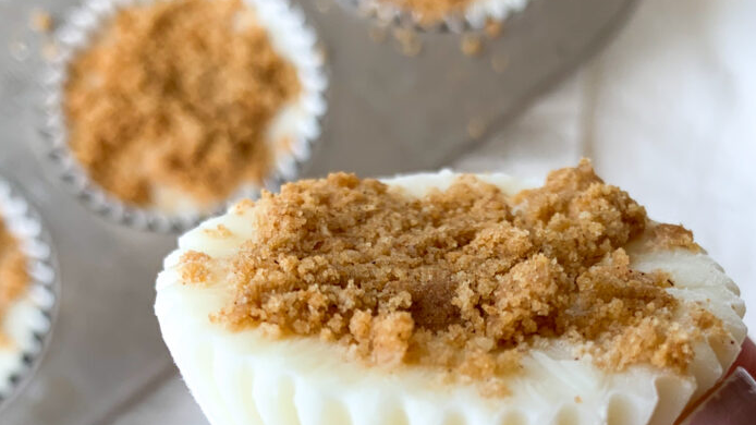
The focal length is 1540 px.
The depth at the round dessert near x=446, y=357 is 12 cm.
